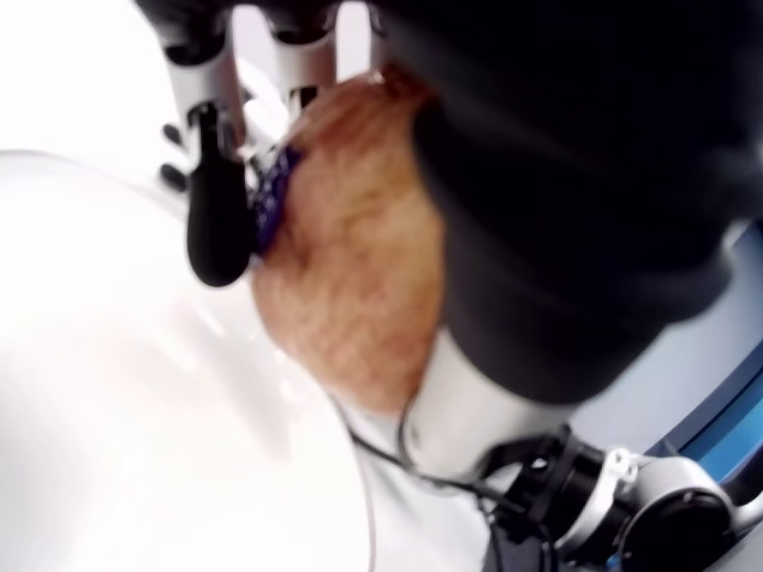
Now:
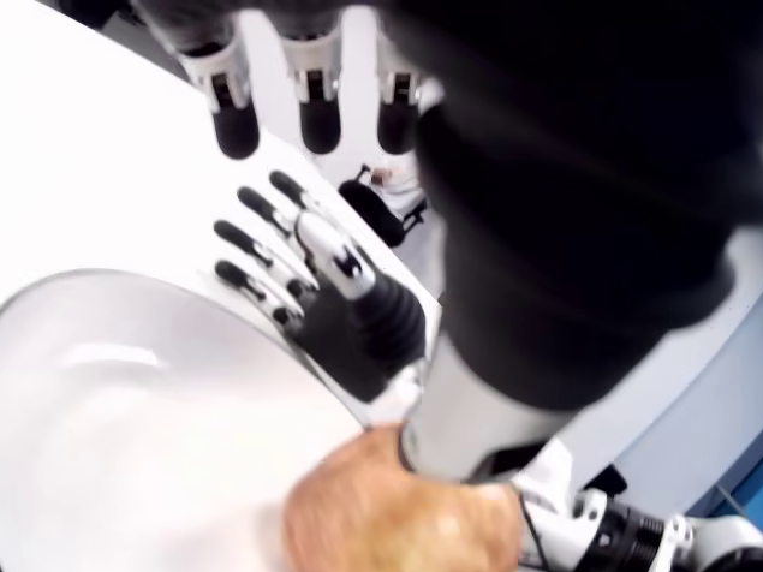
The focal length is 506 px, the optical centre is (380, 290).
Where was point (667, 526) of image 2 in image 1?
[608, 458]
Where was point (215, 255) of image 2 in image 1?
[158, 160]
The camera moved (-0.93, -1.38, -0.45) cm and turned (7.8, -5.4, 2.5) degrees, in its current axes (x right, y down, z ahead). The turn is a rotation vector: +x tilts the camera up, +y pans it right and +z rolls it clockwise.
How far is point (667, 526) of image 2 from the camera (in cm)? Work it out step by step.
In image 1: (608, 458)
Lens distortion: too large to triangulate
Depth by eye ≈ 18.7 cm
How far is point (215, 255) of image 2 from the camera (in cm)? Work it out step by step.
In image 1: (158, 160)
Lens distortion: too large to triangulate
Depth by eye ≈ 30.9 cm
